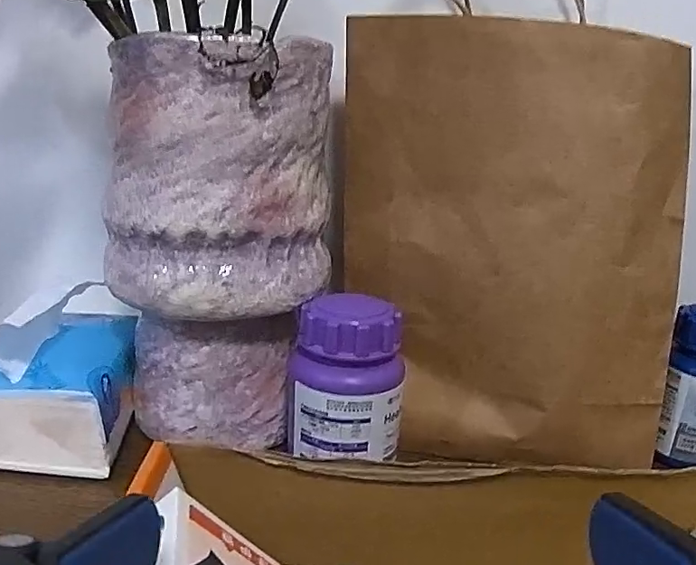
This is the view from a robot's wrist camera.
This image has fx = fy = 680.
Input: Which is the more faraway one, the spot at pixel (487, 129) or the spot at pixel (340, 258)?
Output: The spot at pixel (340, 258)
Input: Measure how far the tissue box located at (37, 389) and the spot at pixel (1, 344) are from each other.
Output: 1.3 inches
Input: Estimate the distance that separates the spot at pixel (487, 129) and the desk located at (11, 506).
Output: 13.0 inches
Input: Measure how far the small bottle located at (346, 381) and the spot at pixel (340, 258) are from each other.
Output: 4.0 inches
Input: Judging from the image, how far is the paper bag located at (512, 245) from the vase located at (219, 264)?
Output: 6.2 inches
